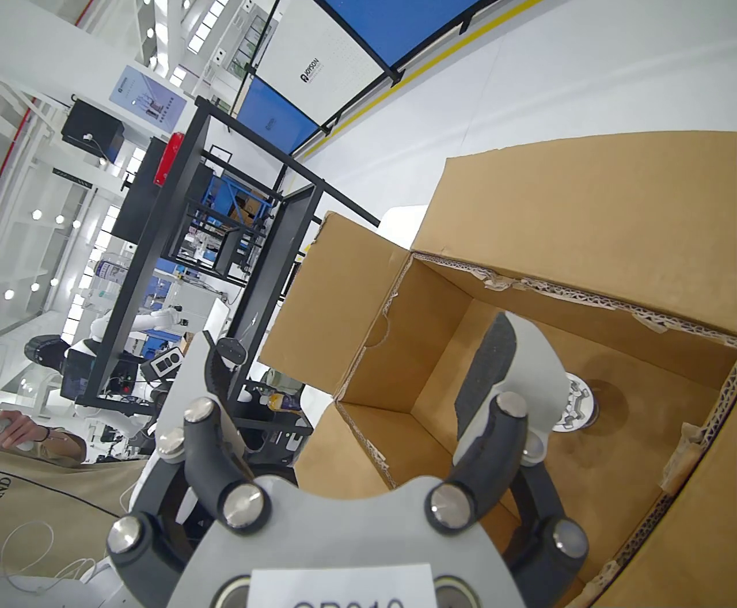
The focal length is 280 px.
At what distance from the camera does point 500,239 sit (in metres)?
0.26

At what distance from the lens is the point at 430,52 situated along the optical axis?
2209 mm

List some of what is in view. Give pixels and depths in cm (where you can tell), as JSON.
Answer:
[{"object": "box", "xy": [576, 201], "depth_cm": 21.4}, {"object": "disc", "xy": [577, 405]}]

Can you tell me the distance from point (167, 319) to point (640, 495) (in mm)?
1802

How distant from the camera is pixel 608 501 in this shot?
0.24m

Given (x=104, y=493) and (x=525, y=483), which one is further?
(x=104, y=493)

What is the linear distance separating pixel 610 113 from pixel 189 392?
1520 millimetres

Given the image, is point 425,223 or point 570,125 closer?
point 425,223

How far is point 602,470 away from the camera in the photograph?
0.25 m

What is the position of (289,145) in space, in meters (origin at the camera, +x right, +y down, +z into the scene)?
(-0.918, -2.090, 3.710)

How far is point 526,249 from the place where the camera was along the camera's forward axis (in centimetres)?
23.8

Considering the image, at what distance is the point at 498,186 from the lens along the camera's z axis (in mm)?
279

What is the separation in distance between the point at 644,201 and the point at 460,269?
16.0 centimetres

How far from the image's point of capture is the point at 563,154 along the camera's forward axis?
23.0cm

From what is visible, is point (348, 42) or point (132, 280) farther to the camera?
point (348, 42)

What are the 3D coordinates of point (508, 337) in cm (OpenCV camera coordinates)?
(4.8, 1.2, 8.8)

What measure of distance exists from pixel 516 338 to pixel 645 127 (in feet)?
4.43

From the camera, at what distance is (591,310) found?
0.21 metres
